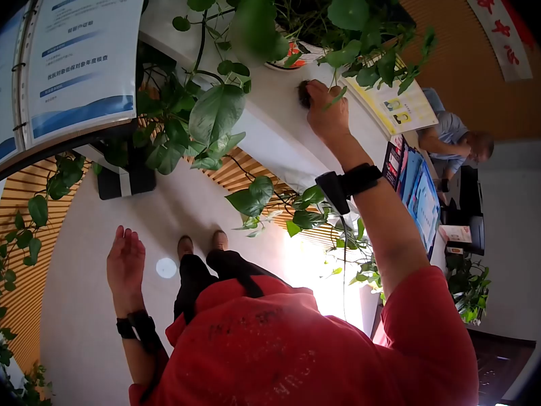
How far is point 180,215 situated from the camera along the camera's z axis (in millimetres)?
1104

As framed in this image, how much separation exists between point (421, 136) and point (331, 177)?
101.8 cm

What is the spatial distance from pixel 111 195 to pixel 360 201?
3.747 feet

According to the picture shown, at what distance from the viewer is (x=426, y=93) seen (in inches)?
37.93

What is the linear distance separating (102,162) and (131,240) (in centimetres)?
79.9

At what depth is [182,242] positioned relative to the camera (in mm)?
1040

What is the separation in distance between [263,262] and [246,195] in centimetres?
77.0

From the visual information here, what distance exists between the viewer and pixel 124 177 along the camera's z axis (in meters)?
0.899

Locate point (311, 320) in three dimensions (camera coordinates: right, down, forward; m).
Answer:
(0.044, 0.125, 0.193)

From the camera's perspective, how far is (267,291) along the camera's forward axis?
0.347 meters

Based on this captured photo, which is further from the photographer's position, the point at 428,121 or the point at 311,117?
the point at 428,121

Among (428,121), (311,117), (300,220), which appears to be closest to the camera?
(311,117)

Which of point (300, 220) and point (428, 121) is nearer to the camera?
point (428, 121)

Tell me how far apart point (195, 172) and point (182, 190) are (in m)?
0.122

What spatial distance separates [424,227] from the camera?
50.6 cm

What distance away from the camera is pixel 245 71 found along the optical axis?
0.808 ft

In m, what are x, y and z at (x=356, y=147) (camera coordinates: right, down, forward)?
(0.128, -0.083, 0.285)

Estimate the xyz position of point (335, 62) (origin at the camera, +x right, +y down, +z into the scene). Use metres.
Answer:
(0.062, -0.131, 0.155)

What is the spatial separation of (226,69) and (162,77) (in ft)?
0.865

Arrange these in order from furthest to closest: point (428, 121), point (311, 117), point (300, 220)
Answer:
point (300, 220) → point (428, 121) → point (311, 117)

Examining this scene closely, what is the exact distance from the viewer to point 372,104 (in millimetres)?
415

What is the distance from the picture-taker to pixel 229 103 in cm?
24.6
